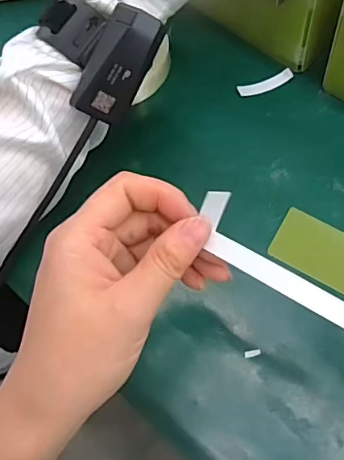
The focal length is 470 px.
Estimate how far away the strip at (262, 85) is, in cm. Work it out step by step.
Endpoints: (238, 94), (293, 74)
True span ≈ 5.0 cm
Span in pixels = √((293 − 238)² + (94 − 74)²) = 59 px
Distance from the camera = focal length × true span ÷ span in pixels = 470 × 5.0 ÷ 59 = 39.8 cm
